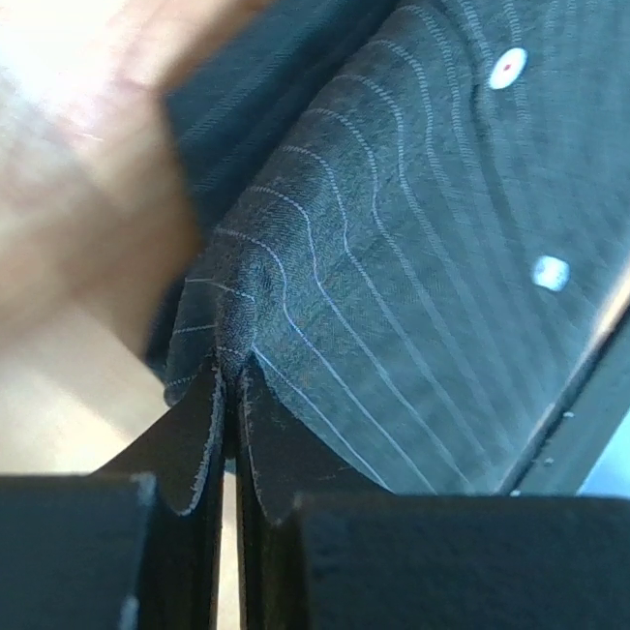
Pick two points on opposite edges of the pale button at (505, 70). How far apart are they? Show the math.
Real size ≈ 1.8 cm
Opposite edges: (494, 88), (521, 48)
Size in the image = √((521 − 494)² + (88 − 48)²) = 48 px
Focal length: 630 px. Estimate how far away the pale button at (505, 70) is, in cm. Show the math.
Distance = focal length × real size / size in the image = 630 × 1.8 / 48 = 23.6 cm
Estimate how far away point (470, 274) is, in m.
0.252
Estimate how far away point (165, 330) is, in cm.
18.0
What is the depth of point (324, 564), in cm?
3.2
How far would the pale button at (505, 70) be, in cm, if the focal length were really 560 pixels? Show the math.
Distance = focal length × real size / size in the image = 560 × 1.8 / 48 = 21.0 cm
